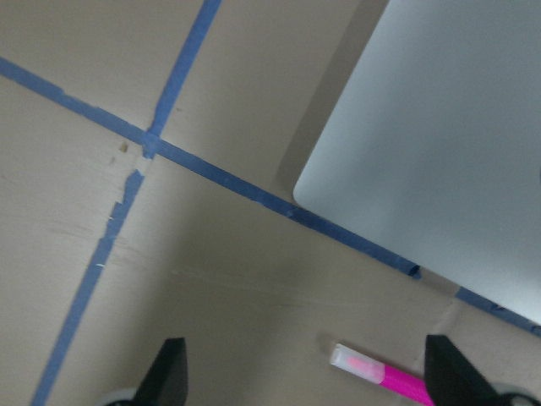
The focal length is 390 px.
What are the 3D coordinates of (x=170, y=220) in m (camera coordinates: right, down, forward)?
(-0.070, 0.011, 0.269)

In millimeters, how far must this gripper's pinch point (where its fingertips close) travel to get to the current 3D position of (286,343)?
130

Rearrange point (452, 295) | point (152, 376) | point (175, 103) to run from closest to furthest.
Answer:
point (152, 376) < point (175, 103) < point (452, 295)

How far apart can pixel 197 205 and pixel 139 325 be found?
0.313ft

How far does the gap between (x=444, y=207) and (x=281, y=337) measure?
14.6cm

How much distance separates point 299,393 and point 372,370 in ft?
0.185

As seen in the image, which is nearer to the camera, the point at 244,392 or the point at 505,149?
the point at 505,149

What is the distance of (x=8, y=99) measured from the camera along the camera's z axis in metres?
0.255

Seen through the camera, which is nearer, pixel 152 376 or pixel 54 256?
pixel 152 376

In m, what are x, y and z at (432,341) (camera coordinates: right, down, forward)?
(0.057, 0.049, 0.139)

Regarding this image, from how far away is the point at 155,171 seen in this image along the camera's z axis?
10.41 inches

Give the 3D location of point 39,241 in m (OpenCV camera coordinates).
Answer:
(-0.160, 0.025, 0.268)

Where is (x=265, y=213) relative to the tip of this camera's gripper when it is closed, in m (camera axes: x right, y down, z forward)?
(-0.018, -0.051, 0.110)

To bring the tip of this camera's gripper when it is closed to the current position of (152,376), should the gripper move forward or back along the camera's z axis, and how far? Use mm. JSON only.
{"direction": "back", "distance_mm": 42}

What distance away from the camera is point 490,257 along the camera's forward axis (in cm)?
27.2

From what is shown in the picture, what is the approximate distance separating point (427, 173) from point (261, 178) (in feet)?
0.367

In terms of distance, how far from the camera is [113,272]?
272mm

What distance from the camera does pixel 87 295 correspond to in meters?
0.273

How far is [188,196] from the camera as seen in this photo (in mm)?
267

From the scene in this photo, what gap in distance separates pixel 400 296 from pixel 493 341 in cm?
7.9

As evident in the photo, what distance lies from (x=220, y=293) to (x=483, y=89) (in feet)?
0.738

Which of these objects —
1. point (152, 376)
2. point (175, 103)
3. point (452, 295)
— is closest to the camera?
point (152, 376)

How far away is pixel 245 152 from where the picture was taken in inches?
10.43

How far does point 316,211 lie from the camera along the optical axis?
26.6 cm

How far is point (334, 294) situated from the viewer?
28.0 centimetres

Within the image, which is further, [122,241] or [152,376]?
[122,241]

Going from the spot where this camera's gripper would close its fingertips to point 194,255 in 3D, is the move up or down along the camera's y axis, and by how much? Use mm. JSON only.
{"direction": "up", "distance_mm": 22}
